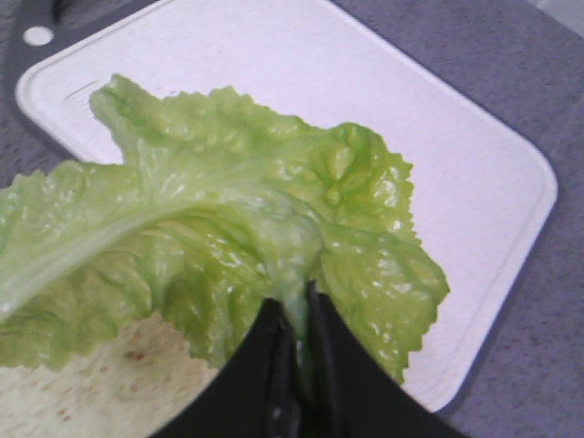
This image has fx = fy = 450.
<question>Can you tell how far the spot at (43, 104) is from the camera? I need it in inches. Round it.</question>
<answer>10</answer>
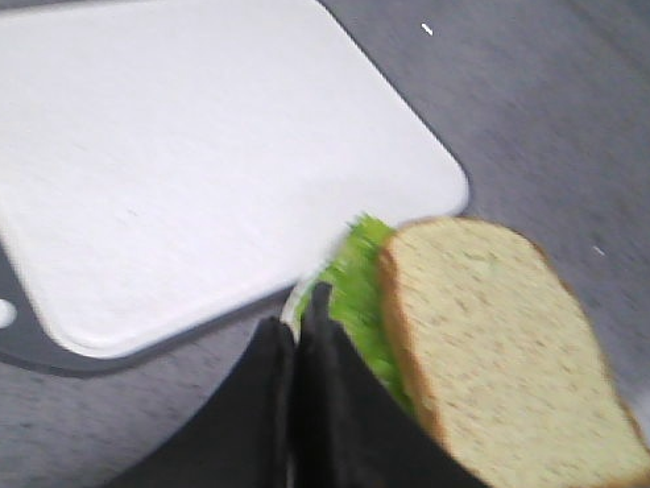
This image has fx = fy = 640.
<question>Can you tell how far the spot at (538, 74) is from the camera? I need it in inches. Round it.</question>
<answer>23</answer>
